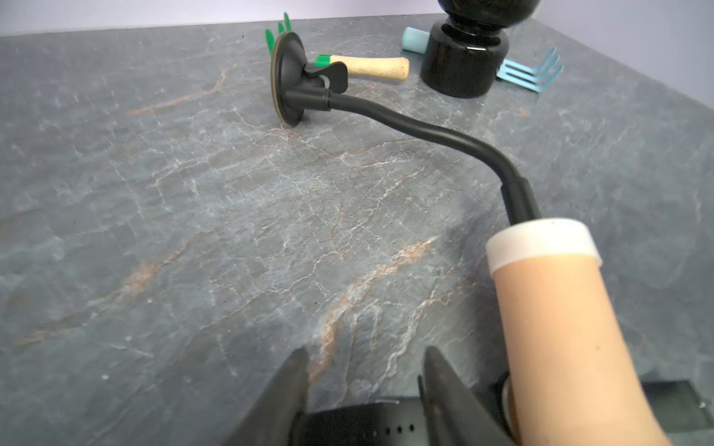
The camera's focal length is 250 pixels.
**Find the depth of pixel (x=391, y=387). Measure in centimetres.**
roughly 12.6 cm

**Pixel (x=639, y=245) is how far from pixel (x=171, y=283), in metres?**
roughly 0.331 m

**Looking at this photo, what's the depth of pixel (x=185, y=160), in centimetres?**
roughly 20.1 cm

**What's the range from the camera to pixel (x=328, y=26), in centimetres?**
roughly 39.1 cm

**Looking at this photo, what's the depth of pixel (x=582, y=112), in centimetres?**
roughly 31.1 cm

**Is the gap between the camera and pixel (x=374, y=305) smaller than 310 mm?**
yes

